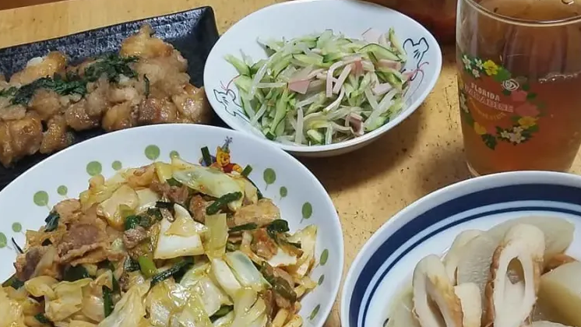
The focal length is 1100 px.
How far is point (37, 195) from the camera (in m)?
0.638
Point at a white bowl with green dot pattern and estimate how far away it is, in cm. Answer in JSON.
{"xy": [72, 181], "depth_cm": 64.8}
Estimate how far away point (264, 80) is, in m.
0.684
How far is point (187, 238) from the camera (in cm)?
58.0
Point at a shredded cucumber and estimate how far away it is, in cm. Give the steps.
Pixel: (323, 86)
Opposite edges: (241, 97), (409, 75)
Span in the image = √((409 - 241)² + (97 - 75)²) = 169 px
Actual span ≈ 10.3 cm
Depth = focal length × actual span / span in the image = 1100 × 10.3 / 169 = 67.0 cm
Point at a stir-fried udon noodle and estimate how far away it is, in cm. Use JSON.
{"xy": [151, 293], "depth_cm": 56.7}
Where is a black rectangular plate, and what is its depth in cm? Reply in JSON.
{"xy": [77, 47], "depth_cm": 75.5}
